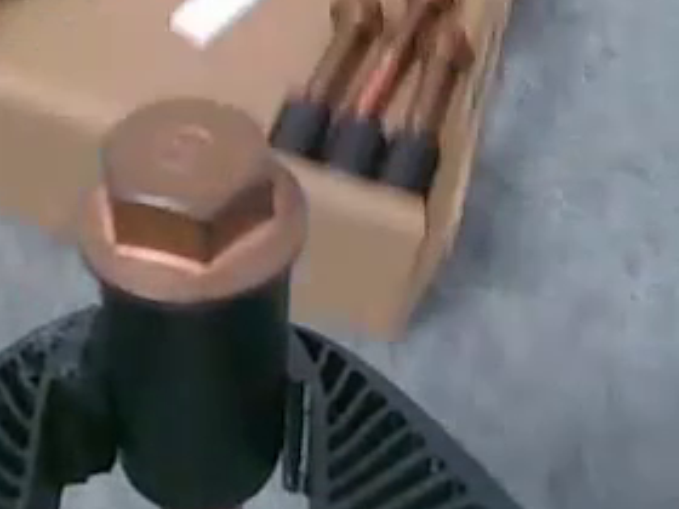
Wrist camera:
The camera's distance to the point at x=100, y=338 is greater than its distance to the sleeved bolt at x=190, y=216 by 2.4 cm.
The real-world distance between the point at x=10, y=323 and the sleeved bolt at x=190, y=216 is approximately 25.1 cm.
Measured from the camera, the point at x=423, y=90 is 38.2 cm away.
The point at x=294, y=141 is at a depth of 35.8 cm.
